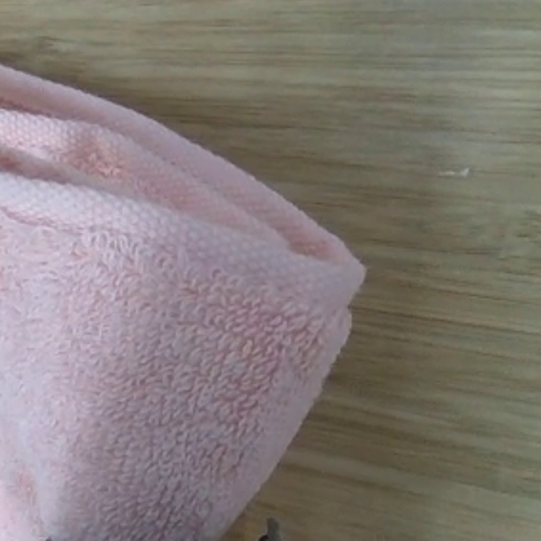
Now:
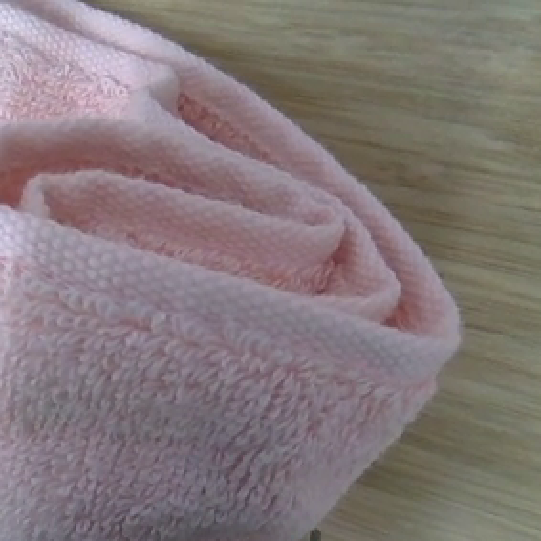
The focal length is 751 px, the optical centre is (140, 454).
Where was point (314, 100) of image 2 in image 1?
out of view
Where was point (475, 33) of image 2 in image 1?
out of view
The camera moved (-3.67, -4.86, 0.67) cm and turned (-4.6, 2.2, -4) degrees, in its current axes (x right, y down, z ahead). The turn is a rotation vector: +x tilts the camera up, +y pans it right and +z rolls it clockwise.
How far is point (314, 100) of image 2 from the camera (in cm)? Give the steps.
Same point in image 1: out of view, so can't triangulate
Estimated depth ≈ 13.3 cm
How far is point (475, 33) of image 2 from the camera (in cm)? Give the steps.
Same point in image 1: out of view, so can't triangulate
Estimated depth ≈ 11.8 cm
